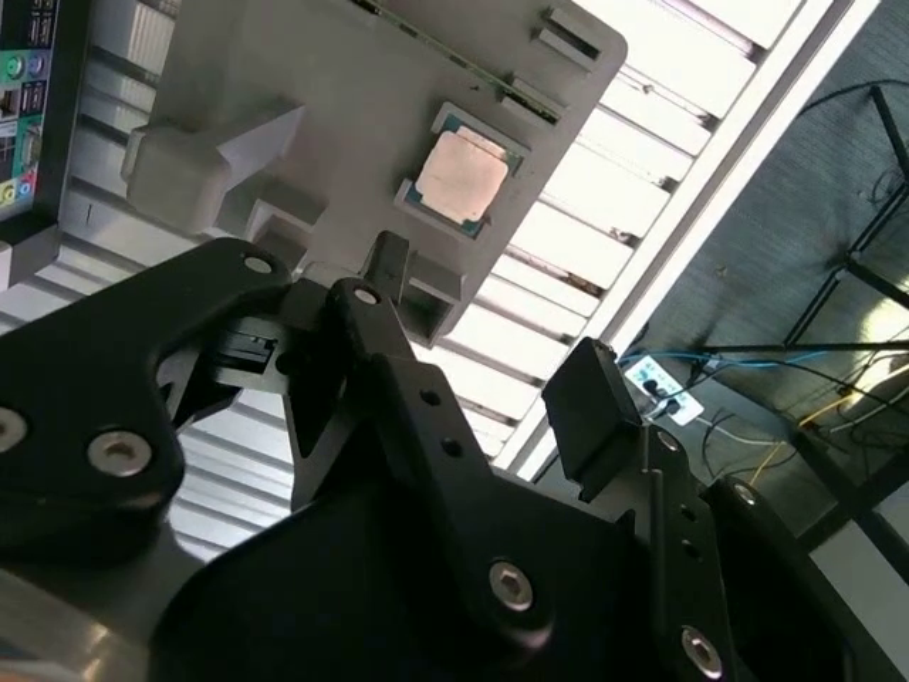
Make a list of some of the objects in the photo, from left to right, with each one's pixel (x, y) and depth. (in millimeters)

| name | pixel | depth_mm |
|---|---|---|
| black metal frame | [402, 551] | 72 |
| white power strip | [646, 370] | 1340 |
| black metal frame | [858, 503] | 1172 |

